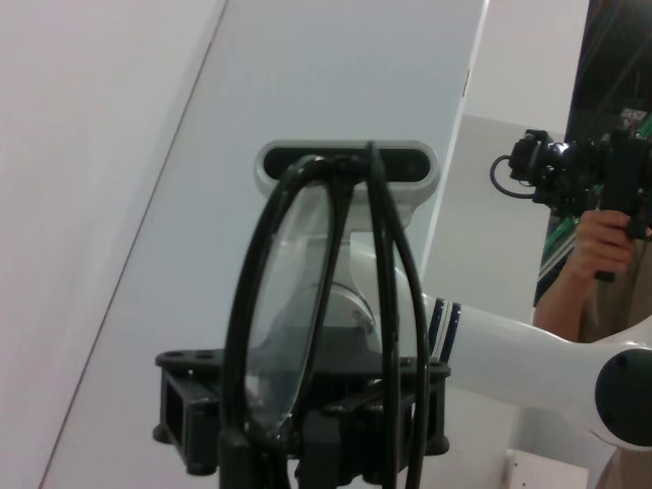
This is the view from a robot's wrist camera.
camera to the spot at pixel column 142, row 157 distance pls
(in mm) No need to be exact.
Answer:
845mm.
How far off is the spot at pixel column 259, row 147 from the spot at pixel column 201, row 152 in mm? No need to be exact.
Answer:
86mm.
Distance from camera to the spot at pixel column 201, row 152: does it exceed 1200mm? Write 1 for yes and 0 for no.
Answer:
0
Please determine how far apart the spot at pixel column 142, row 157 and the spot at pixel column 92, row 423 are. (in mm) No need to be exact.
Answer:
355mm.
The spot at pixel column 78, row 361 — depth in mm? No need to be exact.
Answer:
812mm.
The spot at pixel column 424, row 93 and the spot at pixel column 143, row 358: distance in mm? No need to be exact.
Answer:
545mm.
